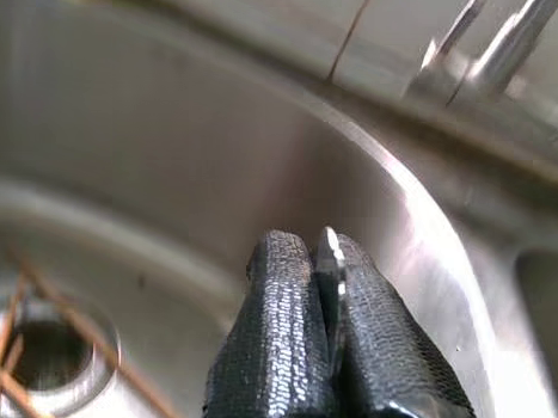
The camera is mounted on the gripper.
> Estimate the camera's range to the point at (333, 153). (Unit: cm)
35.4 cm from the camera.
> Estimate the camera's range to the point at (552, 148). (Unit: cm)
30.1 cm from the camera.
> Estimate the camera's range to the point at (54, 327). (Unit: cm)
37.1 cm from the camera.
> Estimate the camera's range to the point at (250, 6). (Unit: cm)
39.3 cm from the camera.
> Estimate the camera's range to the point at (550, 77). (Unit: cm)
38.4 cm from the camera.
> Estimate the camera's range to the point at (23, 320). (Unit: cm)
36.3 cm from the camera.
